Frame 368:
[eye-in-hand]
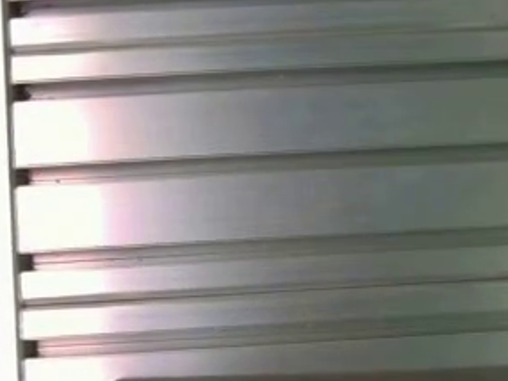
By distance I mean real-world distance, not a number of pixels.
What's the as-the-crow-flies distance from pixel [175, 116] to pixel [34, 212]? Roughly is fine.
Around 8 cm.
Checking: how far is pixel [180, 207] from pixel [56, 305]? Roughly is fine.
Roughly 7 cm.
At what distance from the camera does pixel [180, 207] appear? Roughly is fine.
Roughly 33 cm.
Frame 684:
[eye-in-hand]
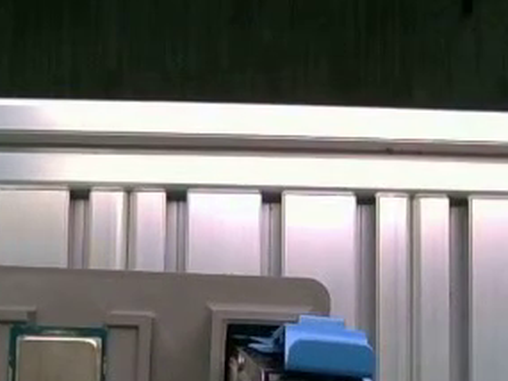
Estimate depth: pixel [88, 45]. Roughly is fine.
117 cm.
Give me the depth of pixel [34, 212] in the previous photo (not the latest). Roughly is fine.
Somewhere near 33 cm.
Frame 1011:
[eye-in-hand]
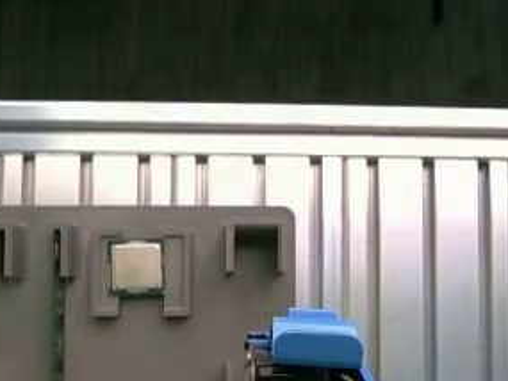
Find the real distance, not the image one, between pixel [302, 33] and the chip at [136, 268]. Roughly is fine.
Just about 101 cm.
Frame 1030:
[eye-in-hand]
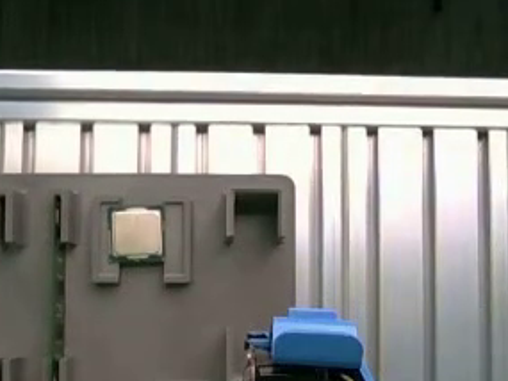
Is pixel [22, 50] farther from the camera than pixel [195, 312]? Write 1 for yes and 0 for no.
1
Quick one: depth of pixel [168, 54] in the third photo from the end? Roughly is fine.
Close to 117 cm.
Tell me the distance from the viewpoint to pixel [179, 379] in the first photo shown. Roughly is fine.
Roughly 31 cm from the viewpoint.
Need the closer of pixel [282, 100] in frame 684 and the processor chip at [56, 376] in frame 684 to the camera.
Going with the processor chip at [56, 376] in frame 684.
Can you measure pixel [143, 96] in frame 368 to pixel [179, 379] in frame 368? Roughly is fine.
Best guess: 13 cm.
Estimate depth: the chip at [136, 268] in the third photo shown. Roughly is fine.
I'd say 46 cm.
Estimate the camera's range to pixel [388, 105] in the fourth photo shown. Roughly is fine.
Depth: 51 cm.
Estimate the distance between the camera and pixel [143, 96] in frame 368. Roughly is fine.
34 cm from the camera.
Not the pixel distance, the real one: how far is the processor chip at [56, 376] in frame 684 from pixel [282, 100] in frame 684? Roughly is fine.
Roughly 94 cm.
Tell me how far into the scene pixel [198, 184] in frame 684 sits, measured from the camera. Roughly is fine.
Somewhere near 30 cm.
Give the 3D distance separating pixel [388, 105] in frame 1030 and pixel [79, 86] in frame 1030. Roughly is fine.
Looks like 22 cm.
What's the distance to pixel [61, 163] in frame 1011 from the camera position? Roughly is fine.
About 49 cm.
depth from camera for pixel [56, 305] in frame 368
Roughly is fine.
32 cm or so.
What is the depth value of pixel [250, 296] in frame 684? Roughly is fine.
Its depth is about 28 cm.
